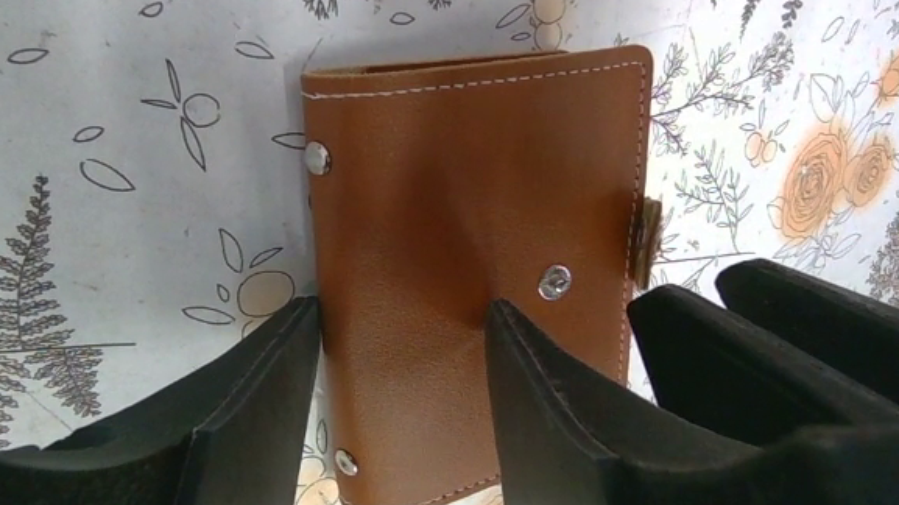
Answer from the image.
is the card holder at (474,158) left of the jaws Nope
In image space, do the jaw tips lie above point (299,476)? Yep
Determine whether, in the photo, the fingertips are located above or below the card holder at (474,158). Below
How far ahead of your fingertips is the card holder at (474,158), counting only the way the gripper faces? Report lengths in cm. Around 1.9 centimetres
